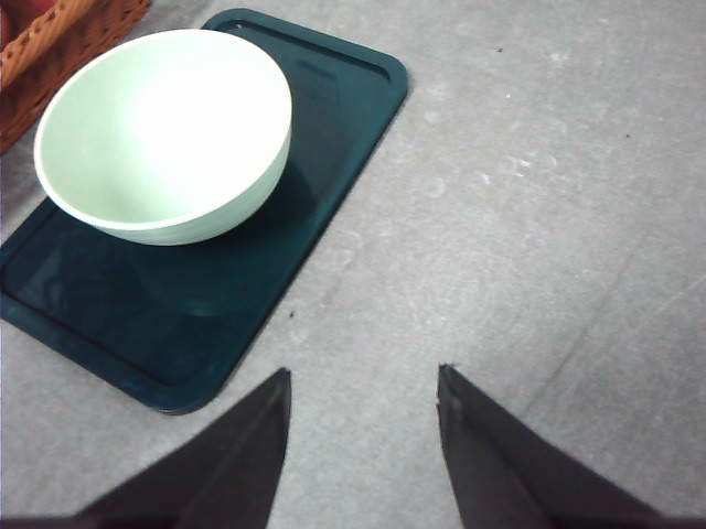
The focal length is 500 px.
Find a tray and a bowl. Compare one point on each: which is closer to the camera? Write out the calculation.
Tray: at (160, 320), depth ≈ 27.5 cm
Bowl: at (162, 140), depth ≈ 31.0 cm
Compare the depths: 27.5 < 31.0
Closer: tray
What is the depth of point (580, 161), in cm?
31.3
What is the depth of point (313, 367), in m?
0.263
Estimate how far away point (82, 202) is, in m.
0.256
